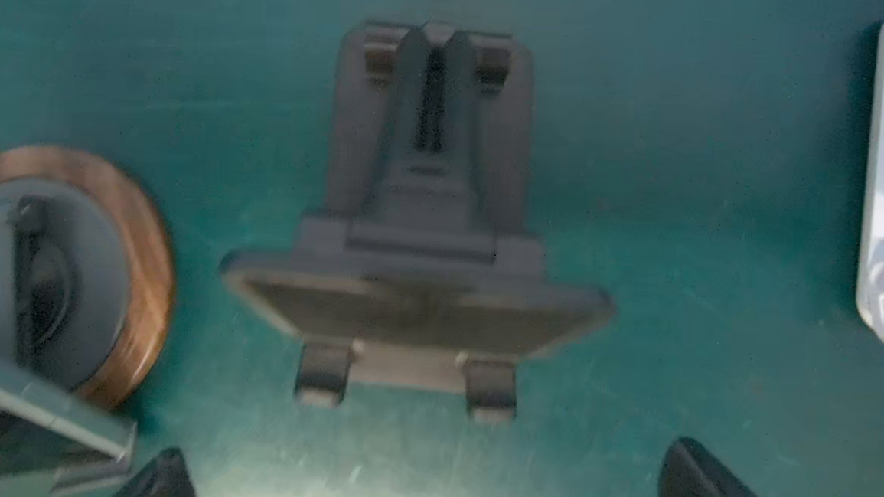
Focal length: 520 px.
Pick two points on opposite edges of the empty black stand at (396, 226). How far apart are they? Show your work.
Actual size ≈ 11.8 cm
Endpoints: (339, 53), (452, 393)
Apparent size = √((452 − 339)² + (393 − 53)²) = 358 px
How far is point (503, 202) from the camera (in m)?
0.182
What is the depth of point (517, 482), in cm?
18.0
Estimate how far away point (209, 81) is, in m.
0.194
